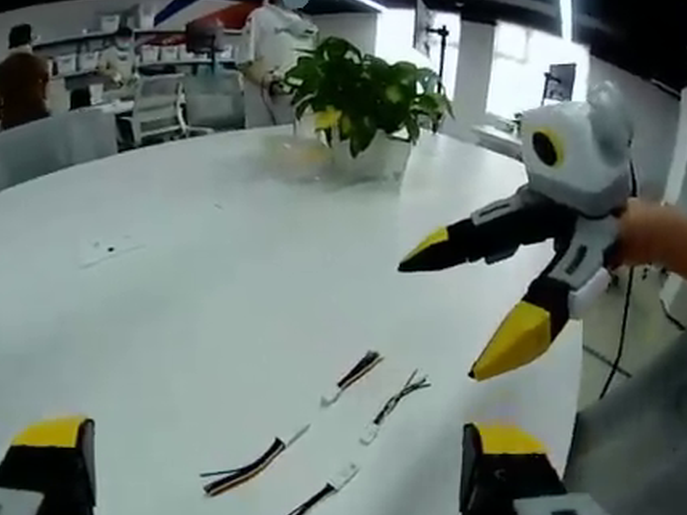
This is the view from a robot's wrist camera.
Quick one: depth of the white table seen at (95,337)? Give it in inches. 10.3 inches
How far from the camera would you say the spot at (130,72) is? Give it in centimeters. 316.4 centimeters
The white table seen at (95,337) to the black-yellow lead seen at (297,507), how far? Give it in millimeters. 249 millimeters
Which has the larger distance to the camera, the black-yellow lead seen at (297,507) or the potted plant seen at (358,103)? The potted plant
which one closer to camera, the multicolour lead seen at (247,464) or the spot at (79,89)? The multicolour lead seen at (247,464)
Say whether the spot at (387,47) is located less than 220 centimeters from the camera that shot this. No
